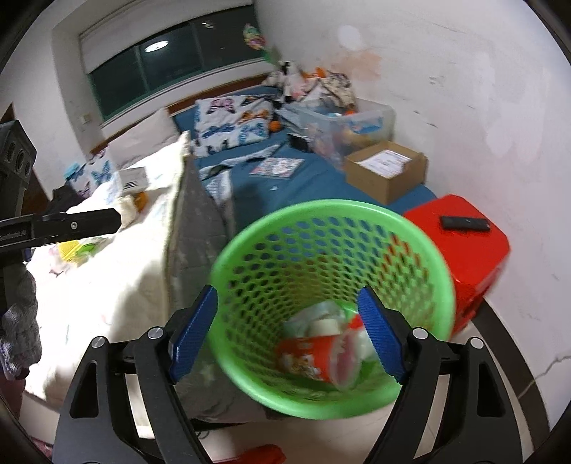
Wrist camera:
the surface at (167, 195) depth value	14 in
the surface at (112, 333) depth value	6 in
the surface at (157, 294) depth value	8 in
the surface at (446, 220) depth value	17 in
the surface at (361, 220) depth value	12 in
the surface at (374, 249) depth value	12 in
